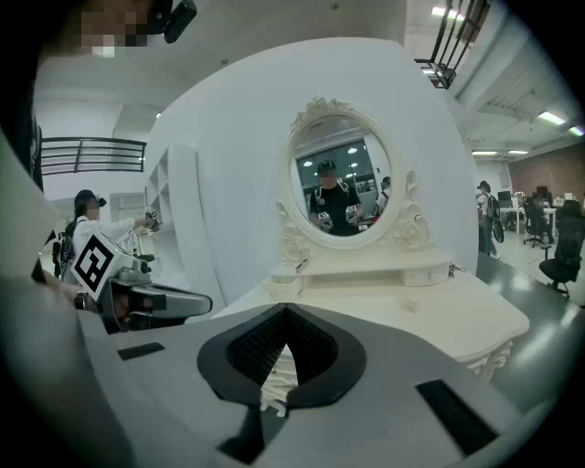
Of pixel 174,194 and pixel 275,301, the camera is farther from pixel 174,194.
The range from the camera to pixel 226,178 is 33.6in.
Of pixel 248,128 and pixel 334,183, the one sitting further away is pixel 248,128.
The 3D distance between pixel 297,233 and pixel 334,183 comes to 11.4in.
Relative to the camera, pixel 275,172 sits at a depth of 27.4in.
